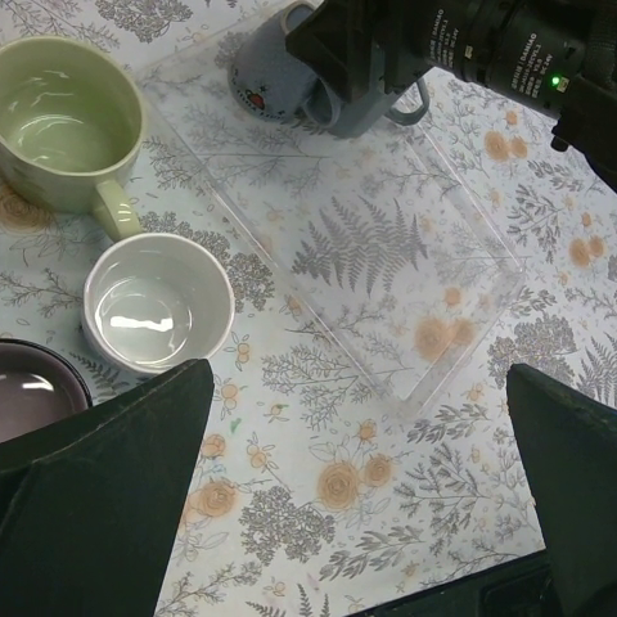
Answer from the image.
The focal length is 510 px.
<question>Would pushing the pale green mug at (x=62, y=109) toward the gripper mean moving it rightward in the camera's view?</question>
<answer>yes</answer>
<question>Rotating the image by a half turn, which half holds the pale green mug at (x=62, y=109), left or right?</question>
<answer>right</answer>
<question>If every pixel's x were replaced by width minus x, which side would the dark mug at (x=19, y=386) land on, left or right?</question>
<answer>right</answer>
